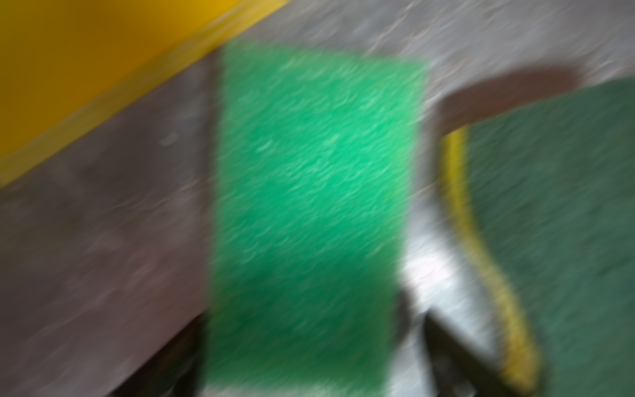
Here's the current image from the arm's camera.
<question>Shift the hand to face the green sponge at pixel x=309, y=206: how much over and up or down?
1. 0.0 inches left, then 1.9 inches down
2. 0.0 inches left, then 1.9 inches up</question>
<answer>2</answer>
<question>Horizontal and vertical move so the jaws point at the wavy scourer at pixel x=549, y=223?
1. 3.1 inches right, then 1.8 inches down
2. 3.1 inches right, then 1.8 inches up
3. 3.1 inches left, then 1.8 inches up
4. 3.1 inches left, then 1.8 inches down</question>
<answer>2</answer>
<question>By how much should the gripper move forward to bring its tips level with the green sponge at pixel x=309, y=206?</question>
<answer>0.3 inches</answer>
